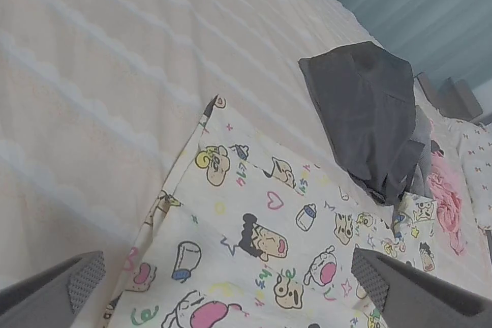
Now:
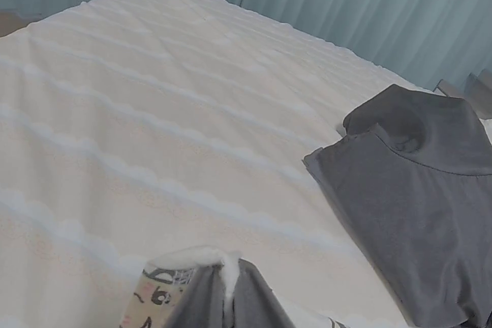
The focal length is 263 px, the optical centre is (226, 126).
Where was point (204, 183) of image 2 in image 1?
[246, 46]
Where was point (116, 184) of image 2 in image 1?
[203, 28]
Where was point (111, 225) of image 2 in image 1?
[202, 45]
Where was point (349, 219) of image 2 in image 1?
[317, 96]
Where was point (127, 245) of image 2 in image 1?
[210, 56]
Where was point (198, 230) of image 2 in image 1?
[242, 64]
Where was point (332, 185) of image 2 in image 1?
[312, 76]
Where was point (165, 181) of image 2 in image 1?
[227, 37]
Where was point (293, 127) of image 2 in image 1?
[296, 42]
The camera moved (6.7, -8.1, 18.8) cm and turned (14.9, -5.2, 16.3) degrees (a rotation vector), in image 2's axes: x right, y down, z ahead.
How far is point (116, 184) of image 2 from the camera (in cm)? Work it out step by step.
In image 1: (203, 28)
Lens distortion: too large to triangulate
Estimated depth ≈ 20.6 cm
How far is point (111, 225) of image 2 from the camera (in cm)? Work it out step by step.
In image 1: (202, 45)
Lens distortion: too large to triangulate
Estimated depth ≈ 17.7 cm
